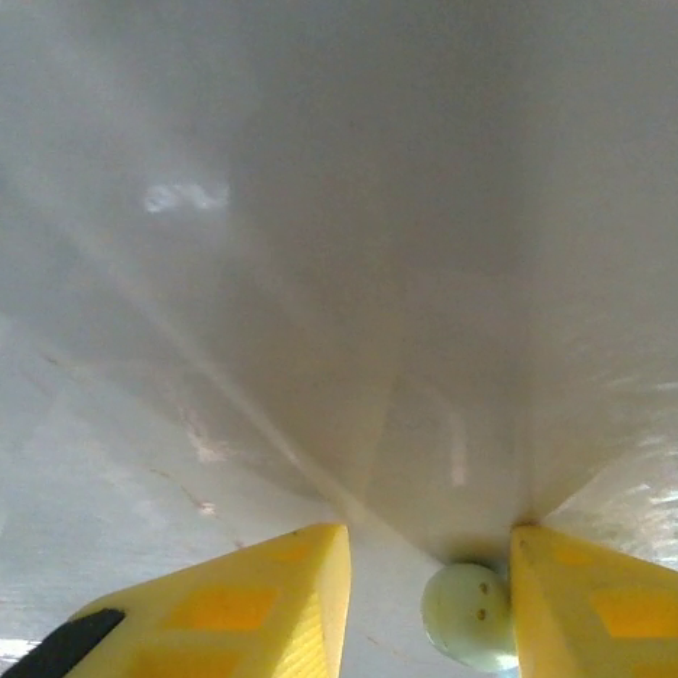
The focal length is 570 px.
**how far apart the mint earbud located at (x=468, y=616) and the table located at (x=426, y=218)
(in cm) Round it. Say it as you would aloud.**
Six centimetres

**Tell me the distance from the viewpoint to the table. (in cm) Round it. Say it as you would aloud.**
Five centimetres

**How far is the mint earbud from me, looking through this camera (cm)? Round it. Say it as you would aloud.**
Nine centimetres

